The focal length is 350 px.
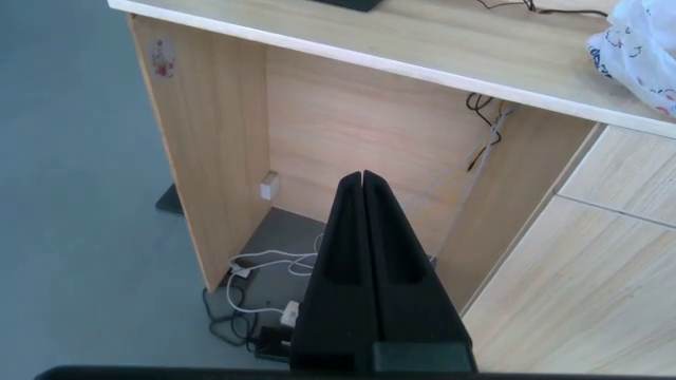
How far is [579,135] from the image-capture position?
510mm

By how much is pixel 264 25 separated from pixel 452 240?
0.892m

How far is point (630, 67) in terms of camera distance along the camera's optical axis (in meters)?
0.456

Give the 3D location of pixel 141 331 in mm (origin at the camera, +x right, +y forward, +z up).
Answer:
(-609, 1070, -423)

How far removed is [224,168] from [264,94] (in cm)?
27.6

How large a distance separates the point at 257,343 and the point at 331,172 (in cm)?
60.9

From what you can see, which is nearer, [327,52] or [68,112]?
[327,52]

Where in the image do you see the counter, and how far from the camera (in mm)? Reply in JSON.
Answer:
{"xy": [424, 42], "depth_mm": 554}

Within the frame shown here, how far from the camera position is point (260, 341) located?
1060 mm

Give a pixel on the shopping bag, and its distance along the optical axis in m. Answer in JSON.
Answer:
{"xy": [644, 48], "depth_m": 0.447}

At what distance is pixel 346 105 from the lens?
3.485 feet

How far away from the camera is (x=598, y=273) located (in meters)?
0.613

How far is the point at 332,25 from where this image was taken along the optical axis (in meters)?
0.566

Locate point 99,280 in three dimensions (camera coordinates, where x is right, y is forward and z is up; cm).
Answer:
(-80.6, 117.1, -28.8)

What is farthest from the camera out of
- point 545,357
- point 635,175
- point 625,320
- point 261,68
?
point 261,68

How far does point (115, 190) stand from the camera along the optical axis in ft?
4.709

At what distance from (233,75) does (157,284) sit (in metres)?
0.749

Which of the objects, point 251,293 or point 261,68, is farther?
point 251,293

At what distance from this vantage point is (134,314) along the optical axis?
110.3 centimetres
